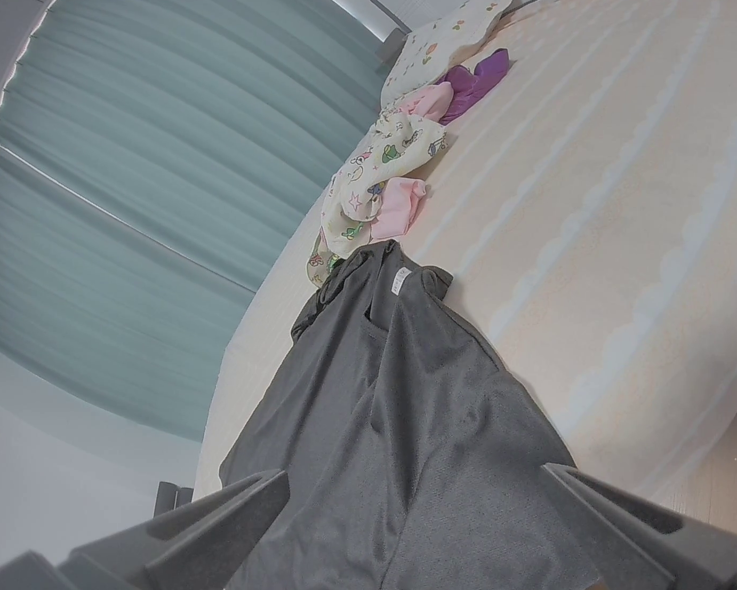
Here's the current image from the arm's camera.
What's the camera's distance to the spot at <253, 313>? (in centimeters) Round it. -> Estimated at 115 cm.
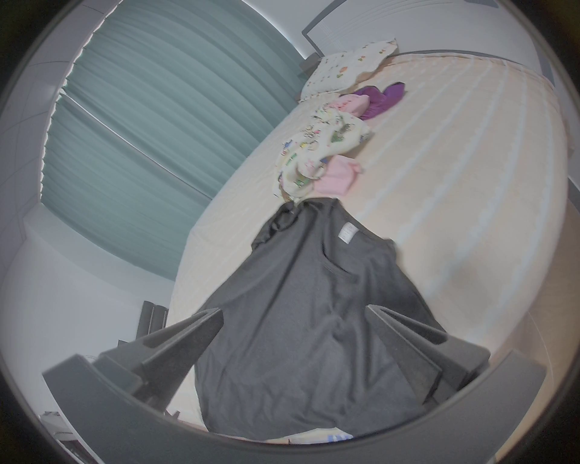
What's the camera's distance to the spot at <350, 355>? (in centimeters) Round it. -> Estimated at 15 cm.
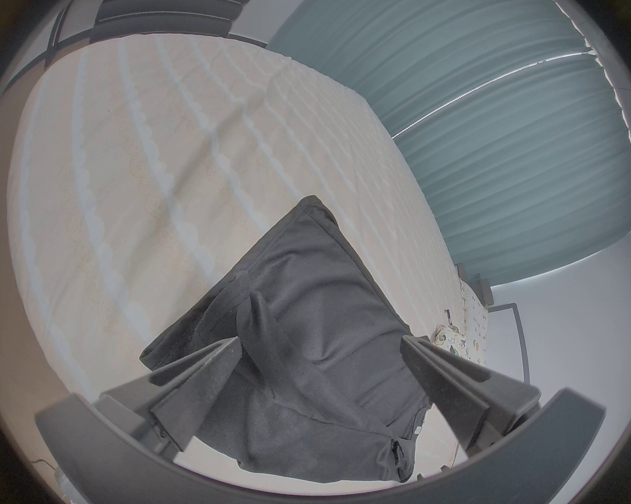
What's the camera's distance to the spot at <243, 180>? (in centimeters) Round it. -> Estimated at 20 cm.
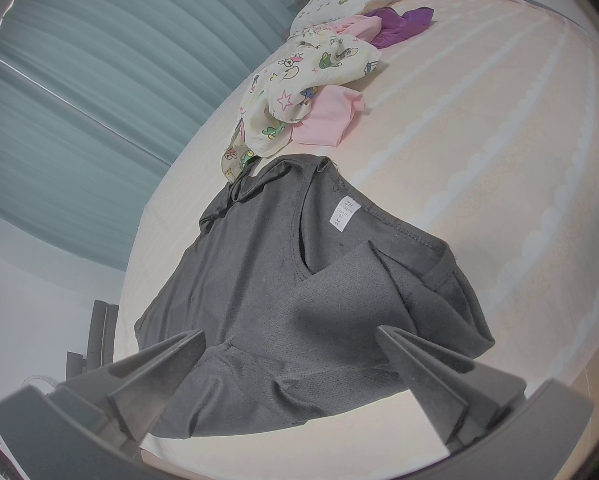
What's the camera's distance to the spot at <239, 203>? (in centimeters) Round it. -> Estimated at 28 cm.
